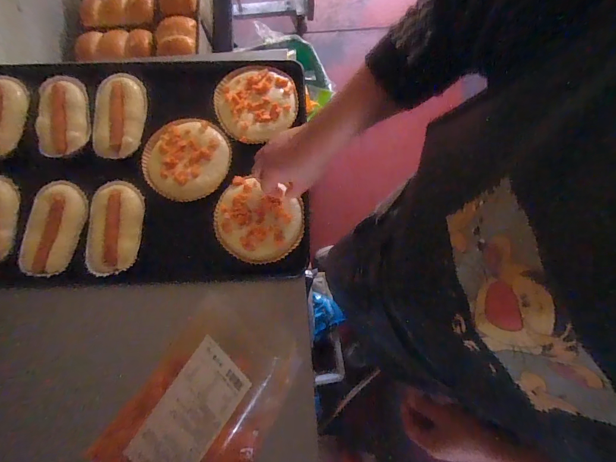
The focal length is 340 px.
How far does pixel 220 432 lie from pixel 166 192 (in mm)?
378

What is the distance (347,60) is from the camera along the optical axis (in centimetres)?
172.4

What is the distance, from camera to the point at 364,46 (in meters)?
1.706

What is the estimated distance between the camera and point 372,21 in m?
1.718

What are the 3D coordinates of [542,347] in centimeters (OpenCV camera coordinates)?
(15.2, 7.5, 22.0)

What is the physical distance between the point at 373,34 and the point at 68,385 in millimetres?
1842

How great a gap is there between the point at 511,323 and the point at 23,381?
26.80 inches

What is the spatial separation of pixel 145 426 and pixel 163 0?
3.291 feet

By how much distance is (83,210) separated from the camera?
1.925ft

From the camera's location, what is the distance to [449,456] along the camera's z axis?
1.483 feet

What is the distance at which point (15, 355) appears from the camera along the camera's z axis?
0.548m

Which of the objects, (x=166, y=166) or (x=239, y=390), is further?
(x=166, y=166)

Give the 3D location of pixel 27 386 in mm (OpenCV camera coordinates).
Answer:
(-439, 242, 539)

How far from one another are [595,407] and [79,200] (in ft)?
2.298

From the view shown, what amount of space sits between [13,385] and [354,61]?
1.767m

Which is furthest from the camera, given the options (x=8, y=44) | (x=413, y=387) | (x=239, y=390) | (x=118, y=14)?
(x=118, y=14)

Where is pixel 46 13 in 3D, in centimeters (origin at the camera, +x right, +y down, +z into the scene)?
(-66.2, -55.1, 86.2)

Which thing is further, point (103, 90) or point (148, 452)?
point (103, 90)

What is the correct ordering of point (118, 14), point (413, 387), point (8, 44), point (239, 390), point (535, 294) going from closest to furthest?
point (535, 294) < point (239, 390) < point (413, 387) < point (8, 44) < point (118, 14)

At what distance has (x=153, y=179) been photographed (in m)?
0.585

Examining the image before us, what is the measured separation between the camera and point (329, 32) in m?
1.705

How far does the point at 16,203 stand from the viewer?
595mm

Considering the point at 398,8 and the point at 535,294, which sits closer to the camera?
the point at 535,294
